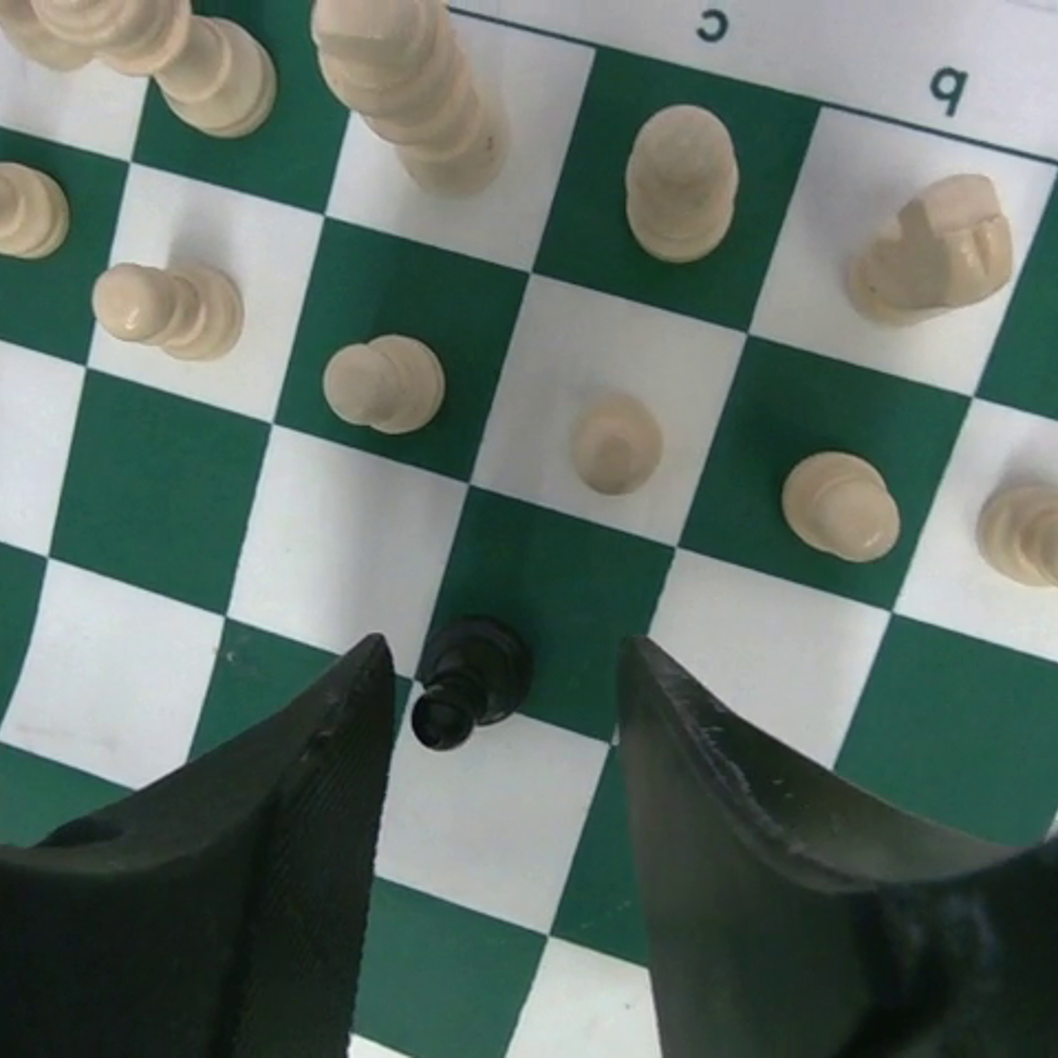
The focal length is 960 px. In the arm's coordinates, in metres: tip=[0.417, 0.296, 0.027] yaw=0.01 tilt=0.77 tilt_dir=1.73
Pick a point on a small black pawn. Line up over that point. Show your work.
Small black pawn: pixel (479, 662)
Going straight down, the gripper lands at: (519, 637)
Offset right in the picture: about -0.006 m
Offset up in the picture: about -0.003 m
Picture right, in the arm's axes = (cos(yaw), sin(yaw)) = (cos(0.01), sin(0.01)) = (1.000, 0.010)
Picture up, in the arm's axes = (-sin(yaw), cos(yaw)) = (-0.010, 1.000)
Move = offset right * picture right + offset up * picture up = -0.006 * (1.000, 0.010) + (-0.003) * (-0.010, 1.000) = (-0.006, -0.003) m
New position = tip + move = (0.417, 0.296) + (-0.006, -0.003) = (0.411, 0.293) m
Distance to move = sqrt((-0.006)^2 + (-0.003)^2) = 0.007 m
Already lined up (within 0.02 m)? 0.007 < 0.02, so yes
